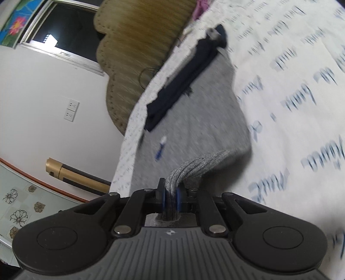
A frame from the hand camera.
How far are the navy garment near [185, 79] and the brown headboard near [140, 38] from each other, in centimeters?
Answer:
102.1 cm
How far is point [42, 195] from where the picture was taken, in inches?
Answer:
37.8 in
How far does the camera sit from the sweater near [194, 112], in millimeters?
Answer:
307 mm
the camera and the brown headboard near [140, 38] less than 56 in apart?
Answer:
Yes
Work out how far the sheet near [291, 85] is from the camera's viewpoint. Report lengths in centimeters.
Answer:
12.3 cm
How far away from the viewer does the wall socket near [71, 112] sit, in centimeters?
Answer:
111.3 cm
